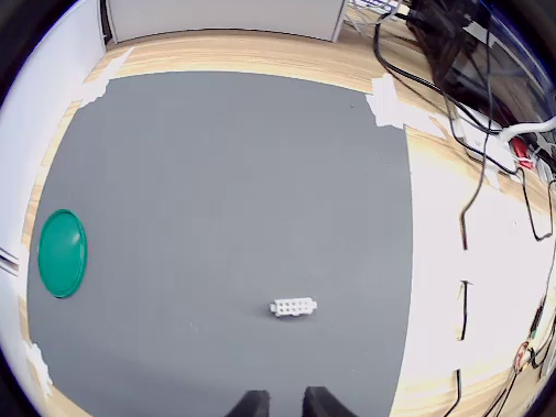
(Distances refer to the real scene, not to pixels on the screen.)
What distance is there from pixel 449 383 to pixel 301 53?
1.292ft

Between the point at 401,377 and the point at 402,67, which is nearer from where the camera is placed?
the point at 401,377

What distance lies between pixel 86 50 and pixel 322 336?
0.456 metres

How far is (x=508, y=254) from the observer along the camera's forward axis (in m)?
0.246

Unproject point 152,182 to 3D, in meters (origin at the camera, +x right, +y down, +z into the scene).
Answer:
(-0.108, -0.024, 0.247)

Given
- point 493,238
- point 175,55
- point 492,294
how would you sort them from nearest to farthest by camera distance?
point 492,294 → point 493,238 → point 175,55

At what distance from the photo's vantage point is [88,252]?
0.725ft

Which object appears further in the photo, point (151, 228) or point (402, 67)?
point (402, 67)

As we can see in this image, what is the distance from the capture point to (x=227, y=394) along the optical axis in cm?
19.1

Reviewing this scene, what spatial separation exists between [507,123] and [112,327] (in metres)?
0.551

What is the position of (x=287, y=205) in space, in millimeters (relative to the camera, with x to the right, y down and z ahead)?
(8, -3, 247)

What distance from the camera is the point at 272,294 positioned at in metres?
0.222

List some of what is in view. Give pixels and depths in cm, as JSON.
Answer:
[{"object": "lid", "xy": [63, 254], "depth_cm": 21.4}, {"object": "terminal", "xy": [293, 306], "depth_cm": 20.0}]

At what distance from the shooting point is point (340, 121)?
282mm

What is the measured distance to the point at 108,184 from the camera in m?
0.245

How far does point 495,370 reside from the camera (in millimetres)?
195

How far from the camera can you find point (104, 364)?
0.610 ft

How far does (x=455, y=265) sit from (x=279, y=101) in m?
0.229
